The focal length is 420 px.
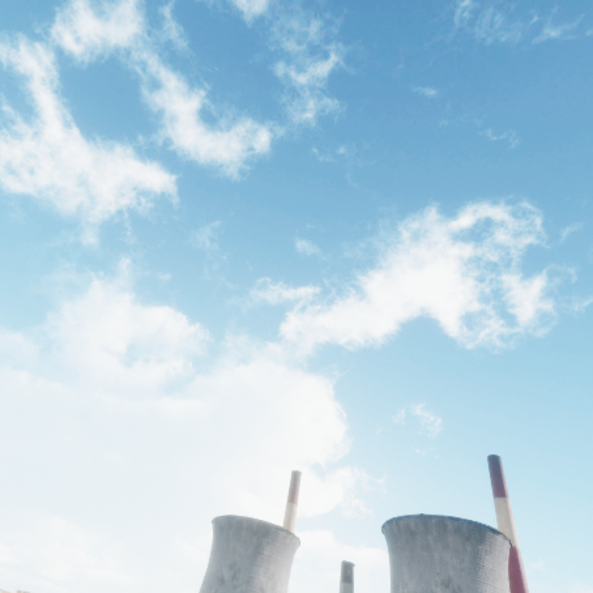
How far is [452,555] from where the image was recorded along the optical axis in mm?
79230

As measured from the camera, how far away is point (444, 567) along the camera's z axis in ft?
256

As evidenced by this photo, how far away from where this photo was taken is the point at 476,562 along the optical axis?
259 feet

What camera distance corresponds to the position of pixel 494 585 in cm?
7750

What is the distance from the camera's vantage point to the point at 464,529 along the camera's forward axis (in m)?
81.8

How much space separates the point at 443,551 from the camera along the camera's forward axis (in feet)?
262

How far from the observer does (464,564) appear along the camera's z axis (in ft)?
257

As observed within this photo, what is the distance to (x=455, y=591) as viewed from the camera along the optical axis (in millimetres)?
75278
